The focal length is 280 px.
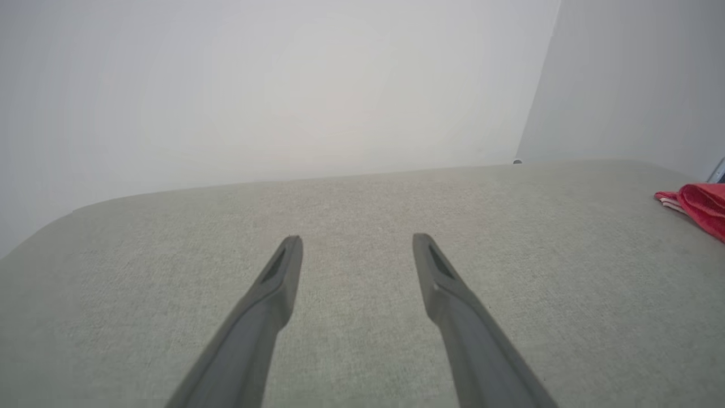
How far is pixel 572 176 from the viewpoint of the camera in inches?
16.48

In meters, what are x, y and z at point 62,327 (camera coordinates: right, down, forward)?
(-0.240, 0.089, 0.205)

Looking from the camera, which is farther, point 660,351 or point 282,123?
point 282,123

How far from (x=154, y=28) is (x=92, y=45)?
11.4 cm

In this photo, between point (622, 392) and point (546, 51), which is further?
point (546, 51)

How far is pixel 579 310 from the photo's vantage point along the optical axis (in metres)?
0.216

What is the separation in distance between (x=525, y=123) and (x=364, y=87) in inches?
16.59

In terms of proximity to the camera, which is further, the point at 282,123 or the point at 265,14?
the point at 282,123

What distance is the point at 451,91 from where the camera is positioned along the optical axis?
0.611 m

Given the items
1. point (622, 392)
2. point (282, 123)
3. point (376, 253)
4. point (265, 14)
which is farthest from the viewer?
point (282, 123)

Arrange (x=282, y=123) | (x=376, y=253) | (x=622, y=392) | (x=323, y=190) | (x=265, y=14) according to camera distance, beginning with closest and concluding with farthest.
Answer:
(x=622, y=392) → (x=376, y=253) → (x=323, y=190) → (x=265, y=14) → (x=282, y=123)

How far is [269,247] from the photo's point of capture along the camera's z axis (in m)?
0.275

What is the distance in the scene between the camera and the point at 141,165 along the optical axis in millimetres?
566

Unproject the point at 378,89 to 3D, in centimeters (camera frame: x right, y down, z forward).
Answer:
(3.2, -26.7, 58.2)

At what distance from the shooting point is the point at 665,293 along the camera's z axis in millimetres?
228

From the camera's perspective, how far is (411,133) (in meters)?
0.644

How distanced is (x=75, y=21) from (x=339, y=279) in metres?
0.618

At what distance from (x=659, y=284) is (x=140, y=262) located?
0.489 meters

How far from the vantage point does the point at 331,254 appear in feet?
0.872

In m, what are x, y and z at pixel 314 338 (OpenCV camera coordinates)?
(-0.035, 0.088, 0.198)

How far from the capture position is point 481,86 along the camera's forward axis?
617 millimetres

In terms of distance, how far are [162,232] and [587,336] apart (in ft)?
1.364

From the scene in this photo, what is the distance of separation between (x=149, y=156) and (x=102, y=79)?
15.3 cm
